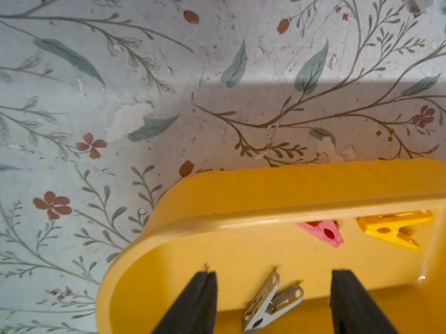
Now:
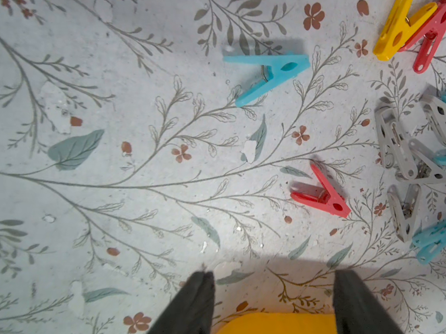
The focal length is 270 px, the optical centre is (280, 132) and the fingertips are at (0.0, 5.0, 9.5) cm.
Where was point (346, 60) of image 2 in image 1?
out of view
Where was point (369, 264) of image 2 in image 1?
[373, 75]
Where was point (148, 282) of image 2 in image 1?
[33, 149]
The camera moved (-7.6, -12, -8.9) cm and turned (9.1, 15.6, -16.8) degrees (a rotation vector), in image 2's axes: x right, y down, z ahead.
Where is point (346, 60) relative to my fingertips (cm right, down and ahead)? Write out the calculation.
In image 1: out of view, so can't triangulate
Estimated depth ~ 20.2 cm
Right of the camera ~ 5.0 cm
Down from the camera ~ -5.1 cm
Offset = (right, down, depth) - fingertips = (5.0, -5.1, 20.2) - (0.0, 5.0, 9.5) = (5.0, -10.1, 10.7) cm
If I closed now, would that point be between the fingertips? no
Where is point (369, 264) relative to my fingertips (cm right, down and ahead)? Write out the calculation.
In image 1: (373, 75)
Lens distortion: small, but non-square pixels can throw off triangulation
Estimated depth ~ 27.6 cm
Right of the camera ~ 9.1 cm
Down from the camera ~ 12.6 cm
Offset = (right, down, depth) - fingertips = (9.1, 12.6, 27.6) - (0.0, 5.0, 9.5) = (9.1, 7.6, 18.1) cm
If I closed now, would that point be between the fingertips? no
